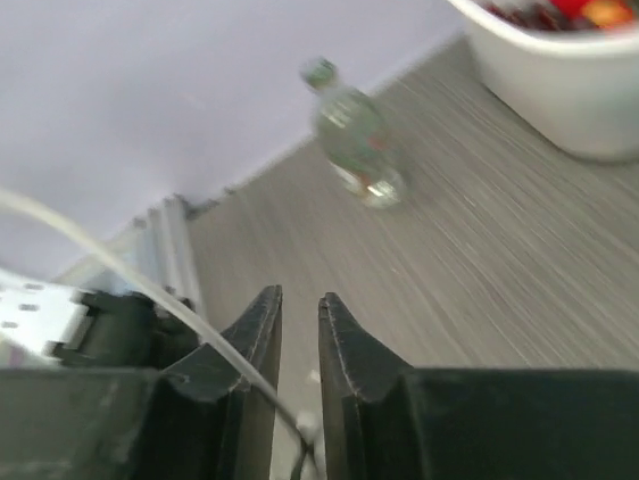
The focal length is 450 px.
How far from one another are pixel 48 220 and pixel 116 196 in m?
0.100

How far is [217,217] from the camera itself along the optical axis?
61.7 centimetres

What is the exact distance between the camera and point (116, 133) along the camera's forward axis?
1.964ft

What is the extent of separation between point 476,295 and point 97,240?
56.7 centimetres

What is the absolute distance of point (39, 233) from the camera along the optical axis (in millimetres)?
653

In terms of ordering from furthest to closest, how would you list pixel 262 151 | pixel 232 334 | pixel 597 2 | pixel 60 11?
pixel 262 151
pixel 60 11
pixel 597 2
pixel 232 334

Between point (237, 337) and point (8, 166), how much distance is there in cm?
63.0

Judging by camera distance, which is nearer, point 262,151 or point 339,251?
point 339,251

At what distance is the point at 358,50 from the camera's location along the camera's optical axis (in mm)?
636

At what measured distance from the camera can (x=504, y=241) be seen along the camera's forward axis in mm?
406

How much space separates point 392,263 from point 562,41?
0.230 meters

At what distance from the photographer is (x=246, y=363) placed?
0.085 metres

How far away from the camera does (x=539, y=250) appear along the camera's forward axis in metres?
0.386

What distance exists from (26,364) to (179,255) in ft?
0.934

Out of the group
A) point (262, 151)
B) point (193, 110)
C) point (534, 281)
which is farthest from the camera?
point (262, 151)

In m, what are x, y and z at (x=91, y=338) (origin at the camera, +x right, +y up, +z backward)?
(-0.191, -0.082, -0.364)

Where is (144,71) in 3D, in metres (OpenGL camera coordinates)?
(-0.222, 0.215, -0.560)

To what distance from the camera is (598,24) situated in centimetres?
40.0

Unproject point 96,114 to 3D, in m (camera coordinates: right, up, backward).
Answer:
(-0.293, 0.164, -0.573)

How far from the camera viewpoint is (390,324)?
410 mm

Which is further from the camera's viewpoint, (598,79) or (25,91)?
(25,91)

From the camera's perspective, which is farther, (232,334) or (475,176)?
(475,176)

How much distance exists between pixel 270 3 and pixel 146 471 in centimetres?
61.0
